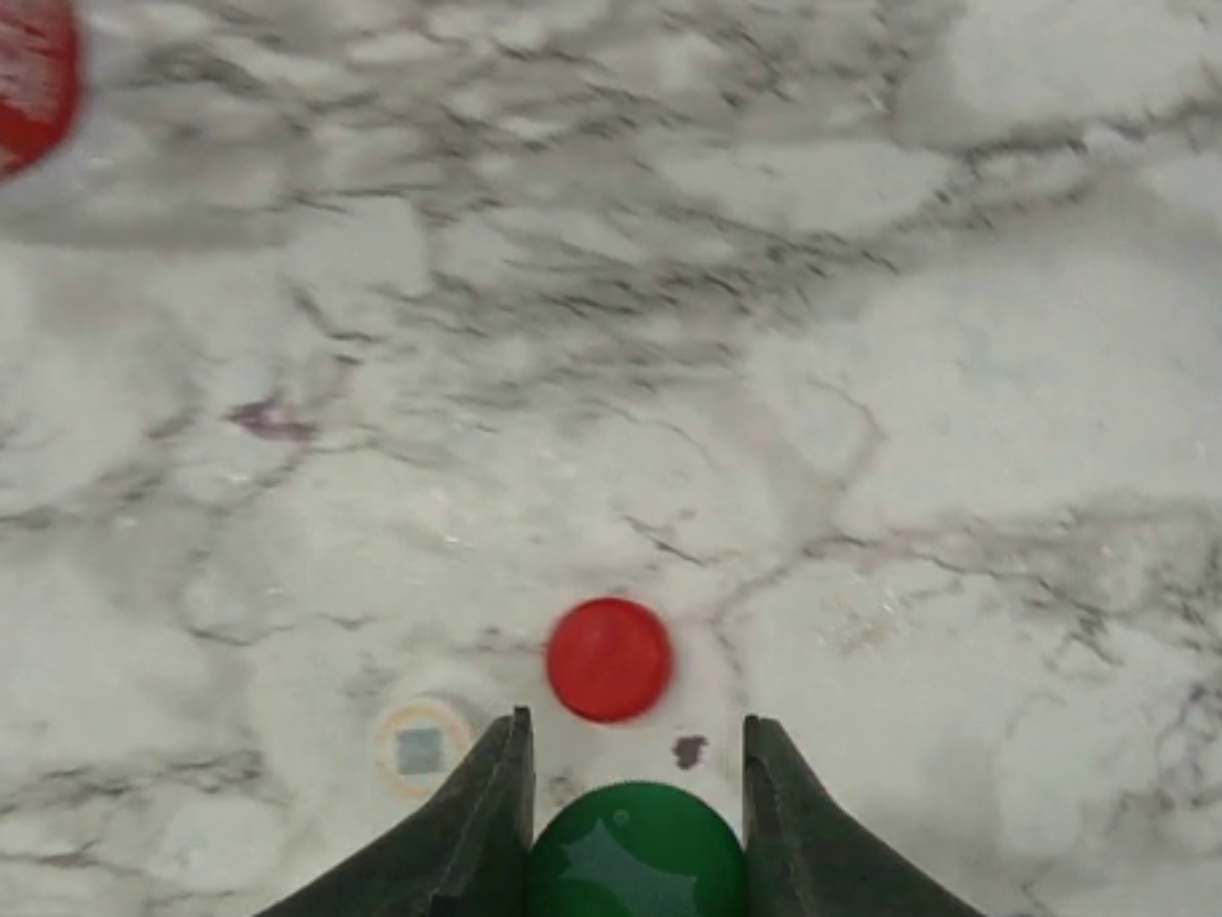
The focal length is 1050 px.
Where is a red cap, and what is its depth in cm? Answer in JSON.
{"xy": [612, 655], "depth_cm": 26.2}
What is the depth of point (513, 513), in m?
0.279
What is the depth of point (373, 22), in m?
0.292
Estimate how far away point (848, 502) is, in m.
0.268
